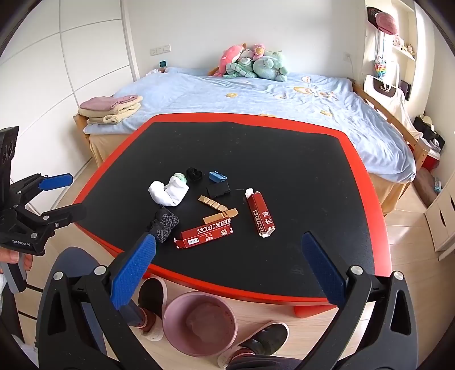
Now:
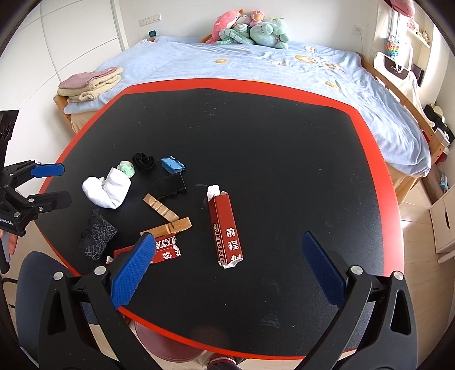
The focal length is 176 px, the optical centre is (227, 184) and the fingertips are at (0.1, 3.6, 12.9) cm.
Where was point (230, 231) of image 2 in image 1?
[265, 213]
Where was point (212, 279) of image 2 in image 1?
[255, 244]
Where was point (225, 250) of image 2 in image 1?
[264, 224]
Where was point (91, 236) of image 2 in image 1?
[160, 223]
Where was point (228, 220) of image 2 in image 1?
[263, 207]
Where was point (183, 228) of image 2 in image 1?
[233, 215]
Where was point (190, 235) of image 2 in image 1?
[238, 219]
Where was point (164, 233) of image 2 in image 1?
[220, 218]
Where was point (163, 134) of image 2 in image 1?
[203, 155]
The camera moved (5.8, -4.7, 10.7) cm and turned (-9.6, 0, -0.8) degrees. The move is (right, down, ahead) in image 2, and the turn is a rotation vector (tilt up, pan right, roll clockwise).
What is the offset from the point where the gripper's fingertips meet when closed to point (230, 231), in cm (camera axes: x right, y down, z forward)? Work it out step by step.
In image 1: (265, 213)
Lens distortion: small
Without the rotation = (265, 213) rotated by (9.6, 0, 0.8) degrees = (264, 184)
Shift in y = 184 - 231 = -47 px
Pixels from centre = 184 - 184 = 0 px
Depth = (focal length * move down - pixels from centre * move ahead) / shift = (176 * (-4.7) - 0 * 10.7) / (-47) = (-827.2 - 0) / (-47) = -827.2 / (-47) = 17.6 cm
Right of the camera = (x - centre x) * depth / focal length = (230 - 227) * 17.6 / 176 = 0.3 cm
Down from the camera = (y - centre y) * depth / focal length = (231 - 184) * 17.6 / 176 = 4.7 cm
Offset = (right, down, depth) - fingertips = (0.3, 4.7, 17.6) - (0.1, 3.6, 12.9) = (0.2, 1.1, 4.7) cm
Between the fingers? no
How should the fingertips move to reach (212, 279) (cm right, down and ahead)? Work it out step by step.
In image 1: (255, 244)
Lens distortion: too large to triangulate
Estimated depth: about 16.0 cm
Right of the camera: about -1.5 cm
Down from the camera: about 9.6 cm
Offset = (right, down, depth) - fingertips = (-1.5, 9.6, 16.0) - (0.1, 3.6, 12.9) = (-1.6, 6.0, 3.1) cm
Between the fingers? no
